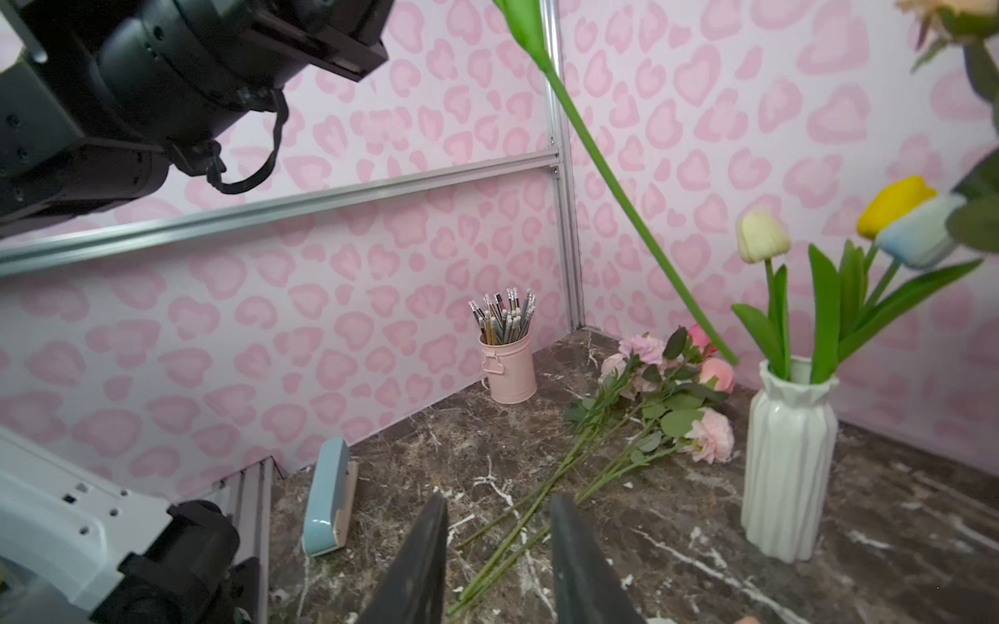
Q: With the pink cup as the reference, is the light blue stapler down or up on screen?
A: down
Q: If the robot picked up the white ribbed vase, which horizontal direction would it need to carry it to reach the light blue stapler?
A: left
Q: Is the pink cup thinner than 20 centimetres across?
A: yes
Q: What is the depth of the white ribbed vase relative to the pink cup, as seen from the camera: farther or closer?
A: closer
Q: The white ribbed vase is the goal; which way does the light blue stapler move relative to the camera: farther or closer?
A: closer
